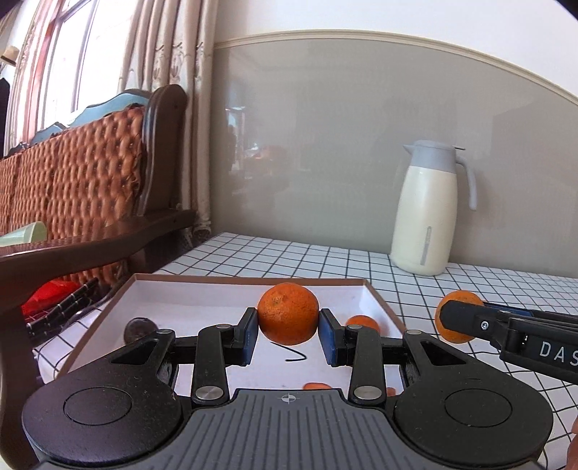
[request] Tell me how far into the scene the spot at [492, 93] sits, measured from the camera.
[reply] That's 44.9 centimetres.
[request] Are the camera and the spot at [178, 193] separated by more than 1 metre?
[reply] Nope
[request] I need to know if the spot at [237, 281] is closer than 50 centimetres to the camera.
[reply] Yep
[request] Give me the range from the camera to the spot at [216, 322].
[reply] Close to 32.2 centimetres.
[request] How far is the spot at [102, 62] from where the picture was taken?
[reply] 82.1 centimetres or so.
